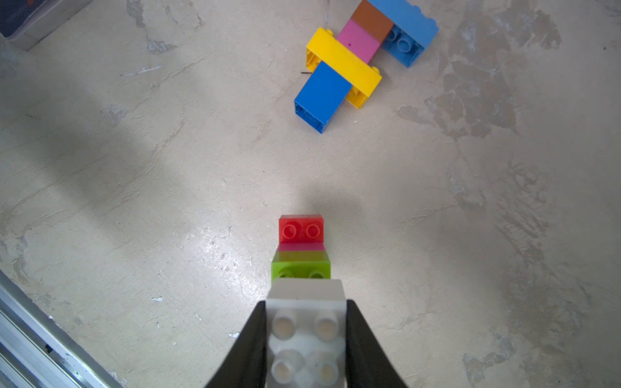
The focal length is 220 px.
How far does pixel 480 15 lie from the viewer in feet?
0.696

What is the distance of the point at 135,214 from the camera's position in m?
0.207

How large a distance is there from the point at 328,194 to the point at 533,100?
22.1 cm

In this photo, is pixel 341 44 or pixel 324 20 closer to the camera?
pixel 341 44

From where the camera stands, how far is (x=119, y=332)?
0.209 m

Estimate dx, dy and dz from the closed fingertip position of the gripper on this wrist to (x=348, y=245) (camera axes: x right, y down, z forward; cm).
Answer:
(4.0, -0.2, 11.8)

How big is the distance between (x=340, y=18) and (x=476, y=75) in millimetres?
142

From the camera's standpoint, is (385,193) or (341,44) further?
(385,193)

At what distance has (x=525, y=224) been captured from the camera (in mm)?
217

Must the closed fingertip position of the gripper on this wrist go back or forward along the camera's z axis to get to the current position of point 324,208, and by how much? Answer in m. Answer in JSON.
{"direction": "forward", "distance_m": 0.117}

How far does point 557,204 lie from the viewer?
0.715 ft

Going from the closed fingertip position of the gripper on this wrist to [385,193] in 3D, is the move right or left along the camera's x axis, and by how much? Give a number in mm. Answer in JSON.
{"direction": "right", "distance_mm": 76}

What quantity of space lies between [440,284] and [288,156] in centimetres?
19.1

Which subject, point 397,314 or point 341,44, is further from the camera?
point 397,314

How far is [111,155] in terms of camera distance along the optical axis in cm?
20.6

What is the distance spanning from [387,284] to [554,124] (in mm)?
223

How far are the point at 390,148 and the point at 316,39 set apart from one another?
0.111m

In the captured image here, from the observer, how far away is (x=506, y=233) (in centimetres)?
21.7

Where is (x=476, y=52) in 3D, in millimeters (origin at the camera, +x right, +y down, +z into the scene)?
(166, -127, 213)

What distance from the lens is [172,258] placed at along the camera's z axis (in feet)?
0.687

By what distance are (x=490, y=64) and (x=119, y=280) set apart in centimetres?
40.8

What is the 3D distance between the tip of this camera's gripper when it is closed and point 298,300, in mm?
21

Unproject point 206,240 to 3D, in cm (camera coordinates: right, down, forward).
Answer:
(-9.6, 4.4, 21.0)

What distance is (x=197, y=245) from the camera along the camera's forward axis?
0.210 metres

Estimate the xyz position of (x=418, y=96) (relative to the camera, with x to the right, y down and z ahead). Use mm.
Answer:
(108, -87, 212)
